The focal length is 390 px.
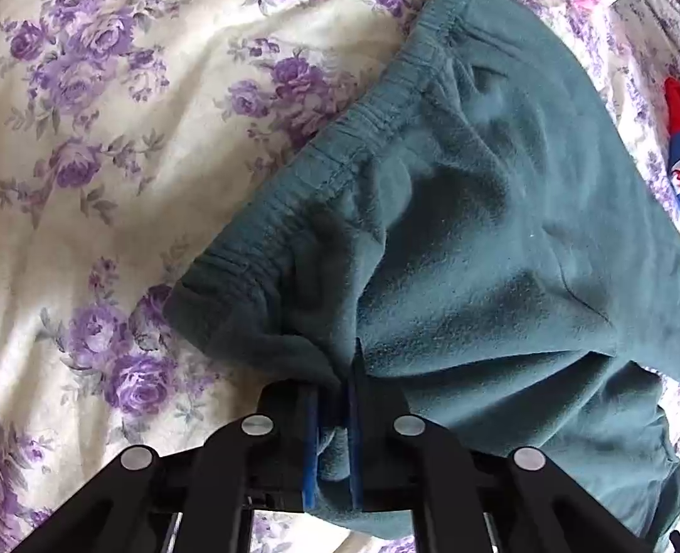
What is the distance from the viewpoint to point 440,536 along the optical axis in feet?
0.168

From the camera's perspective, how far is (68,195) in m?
0.097

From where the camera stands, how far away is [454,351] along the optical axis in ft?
0.429

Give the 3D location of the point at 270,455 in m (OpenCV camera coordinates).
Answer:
(-0.014, 0.038, 0.075)

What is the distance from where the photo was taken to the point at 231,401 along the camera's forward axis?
0.112 meters

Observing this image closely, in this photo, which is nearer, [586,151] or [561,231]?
[561,231]

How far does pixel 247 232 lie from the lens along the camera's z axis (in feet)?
0.355

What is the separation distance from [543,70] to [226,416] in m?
0.221

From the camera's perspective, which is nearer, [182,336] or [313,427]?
[313,427]

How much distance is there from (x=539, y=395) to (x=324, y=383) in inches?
4.76

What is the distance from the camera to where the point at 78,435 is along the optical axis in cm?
9.3

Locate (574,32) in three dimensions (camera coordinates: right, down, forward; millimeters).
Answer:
(174, -174, 200)

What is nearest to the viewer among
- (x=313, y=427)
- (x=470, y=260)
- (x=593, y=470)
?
(x=313, y=427)

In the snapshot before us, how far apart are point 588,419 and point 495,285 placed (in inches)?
5.30

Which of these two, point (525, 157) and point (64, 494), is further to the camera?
point (525, 157)

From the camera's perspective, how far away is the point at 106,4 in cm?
9.9

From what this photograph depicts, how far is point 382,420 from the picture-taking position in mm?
86

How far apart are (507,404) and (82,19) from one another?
9.36 inches

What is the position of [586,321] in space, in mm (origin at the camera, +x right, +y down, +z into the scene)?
(119, 23, 158)

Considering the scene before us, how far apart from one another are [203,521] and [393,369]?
8.4 cm

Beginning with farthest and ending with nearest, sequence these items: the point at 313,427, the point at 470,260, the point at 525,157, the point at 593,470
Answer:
the point at 593,470
the point at 525,157
the point at 470,260
the point at 313,427

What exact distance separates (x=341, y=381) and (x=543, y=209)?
12.5 centimetres

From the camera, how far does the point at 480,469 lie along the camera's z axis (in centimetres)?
7.3
